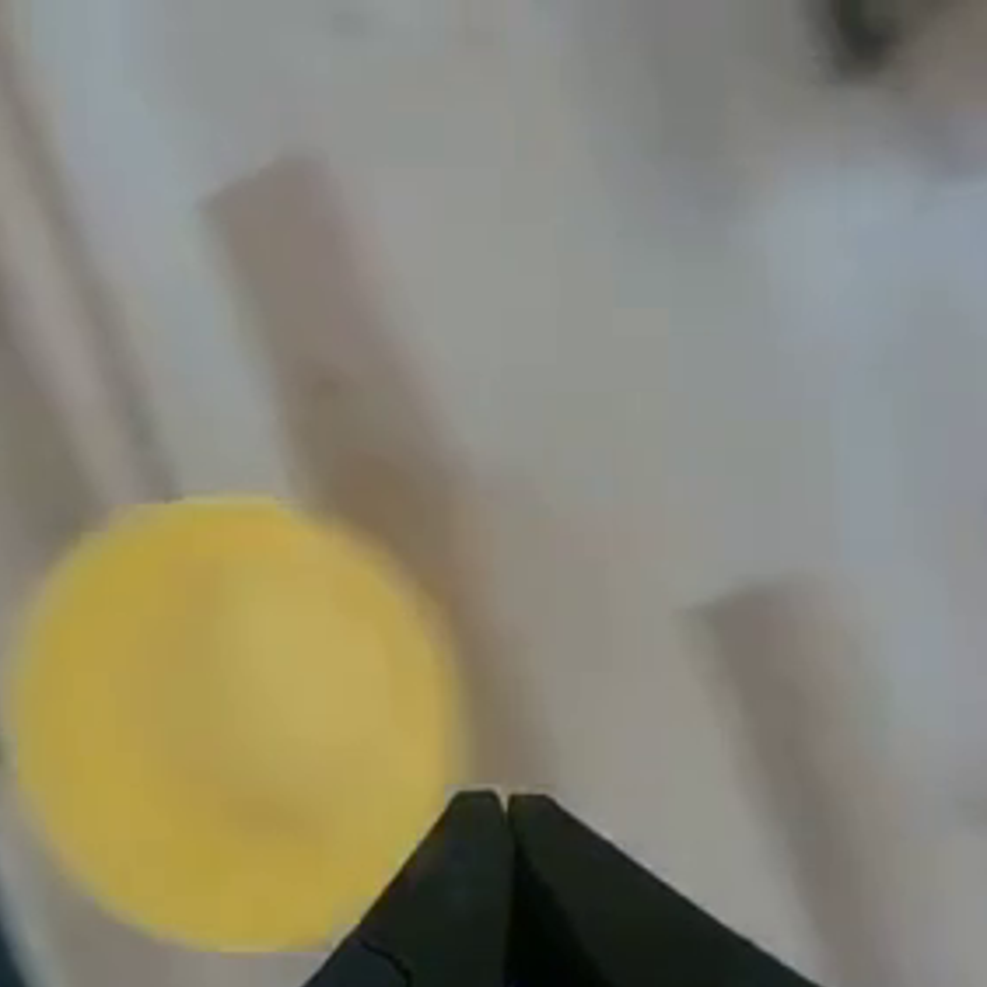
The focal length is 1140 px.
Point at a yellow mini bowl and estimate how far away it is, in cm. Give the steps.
Pixel: (229, 677)
Opposite edges: (88, 892), (366, 545)
Apparent size = √((366 - 88)² + (892 - 545)²) = 445 px
Physical size ≈ 11.8 cm
Depth = focal length · physical size / apparent size = 1140 · 11.8 / 445 = 30.2 cm
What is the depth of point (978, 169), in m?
0.276
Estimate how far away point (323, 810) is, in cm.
32.6
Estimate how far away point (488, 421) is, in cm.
30.6
